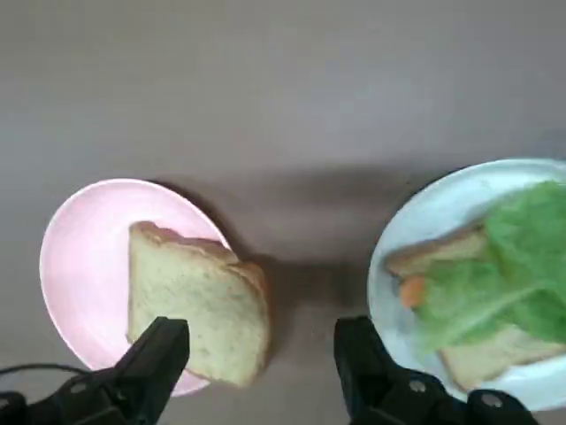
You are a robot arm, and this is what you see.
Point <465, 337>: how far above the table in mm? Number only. 44
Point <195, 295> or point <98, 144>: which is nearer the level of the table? point <98, 144>
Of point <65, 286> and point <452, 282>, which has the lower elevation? point <65, 286>
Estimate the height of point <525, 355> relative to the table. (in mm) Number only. 25
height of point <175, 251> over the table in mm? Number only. 36
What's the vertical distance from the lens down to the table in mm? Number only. 270
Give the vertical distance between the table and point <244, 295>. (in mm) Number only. 52
